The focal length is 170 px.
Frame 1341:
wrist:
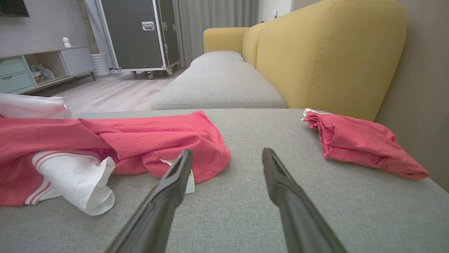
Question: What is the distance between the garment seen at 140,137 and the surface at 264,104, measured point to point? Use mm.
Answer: 521 millimeters.

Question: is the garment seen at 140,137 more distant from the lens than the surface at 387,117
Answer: No.

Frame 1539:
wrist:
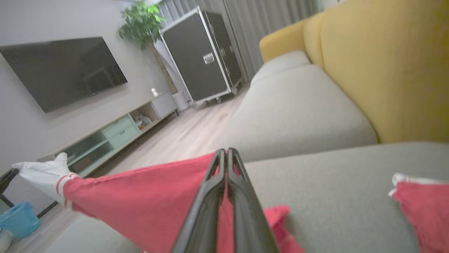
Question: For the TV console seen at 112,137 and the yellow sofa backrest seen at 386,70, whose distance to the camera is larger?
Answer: The TV console.

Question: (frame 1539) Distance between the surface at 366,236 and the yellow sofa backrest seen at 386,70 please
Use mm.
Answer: 416 millimeters.

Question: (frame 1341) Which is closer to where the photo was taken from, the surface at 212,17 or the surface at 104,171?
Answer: The surface at 104,171.

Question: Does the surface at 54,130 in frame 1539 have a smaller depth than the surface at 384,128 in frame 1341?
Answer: No.

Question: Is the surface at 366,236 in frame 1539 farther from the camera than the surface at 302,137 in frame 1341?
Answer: No.

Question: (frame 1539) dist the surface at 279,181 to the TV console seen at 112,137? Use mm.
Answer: 2300 millimeters.

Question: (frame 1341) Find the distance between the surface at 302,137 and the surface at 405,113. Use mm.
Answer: 493 millimeters.

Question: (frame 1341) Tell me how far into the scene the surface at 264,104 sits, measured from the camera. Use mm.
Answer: 663 millimeters.

